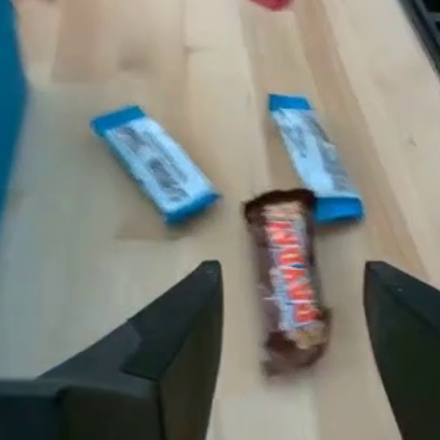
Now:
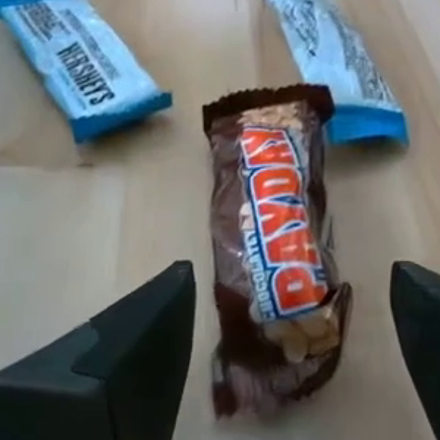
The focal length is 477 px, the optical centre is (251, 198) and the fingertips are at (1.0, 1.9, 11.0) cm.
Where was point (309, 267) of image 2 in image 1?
[310, 302]
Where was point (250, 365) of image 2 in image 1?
[280, 351]
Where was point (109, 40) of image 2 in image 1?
[176, 153]
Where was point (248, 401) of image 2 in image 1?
[279, 369]
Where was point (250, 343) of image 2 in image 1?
[280, 341]
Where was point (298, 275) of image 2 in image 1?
[304, 306]
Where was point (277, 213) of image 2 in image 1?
[292, 274]
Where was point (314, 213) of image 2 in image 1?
[311, 271]
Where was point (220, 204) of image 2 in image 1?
[260, 268]
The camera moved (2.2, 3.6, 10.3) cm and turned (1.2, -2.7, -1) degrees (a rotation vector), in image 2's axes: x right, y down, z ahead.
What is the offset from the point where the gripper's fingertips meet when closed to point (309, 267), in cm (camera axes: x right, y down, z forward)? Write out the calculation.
In image 1: (310, 302)
Lens distortion: small
With the camera's turn undone = (310, 302) rotated by (-1.2, 2.7, 1) degrees = (331, 315)
Parallax in y = 315 − 267 = 48 px
Pixels from centre = 315 − 198 = 117 px
Depth = (focal length × move down − pixels from centre × move ahead) / parallax = (477 × 3.6 − 117 × 10.3) / 48 = (1717.2 − 1205.1) / 48 = 512.1 / 48 = 10.7 cm
Right of the camera = (x − centre x) × depth / focal length = (309 − 251) × 10.7 / 477 = 1.3 cm
Down from the camera = (y − centre y) × depth / focal length = (267 − 198) × 10.7 / 477 = 1.5 cm
Offset = (right, down, depth) − fingertips = (1.3, 1.5, 10.7) − (1.0, 1.9, 11.0) = (0.3, -0.4, -0.3) cm
If I closed now, would that point be between the fingertips? yes
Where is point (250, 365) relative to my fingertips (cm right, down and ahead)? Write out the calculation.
In image 1: (280, 351)
Lens distortion: small
With the camera's turn undone = (280, 351) rotated by (-1.2, 2.7, 1) degrees = (300, 363)
Parallax in x = 300 − 250 = 50 px
Pixels from centre = 300 − 251 = 49 px
Depth = (focal length × move right − pixels from centre × move ahead) / parallax = (477 × 2.2 − 49 × 10.3) / 50 = (1049.4 − 504.7) / 50 = 544.7 / 50 = 10.9 cm
Right of the camera = (x − centre x) × depth / focal length = (250 − 251) × 10.9 / 477 = 0.0 cm
Down from the camera = (y − centre y) × depth / focal length = (365 − 198) × 10.9 / 477 = 3.8 cm
Offset = (right, down, depth) − fingertips = (0.0, 3.8, 10.9) − (1.0, 1.9, 11.0) = (-1.0, 1.9, -0.1) cm
If I closed now, would that point be between the fingertips? no
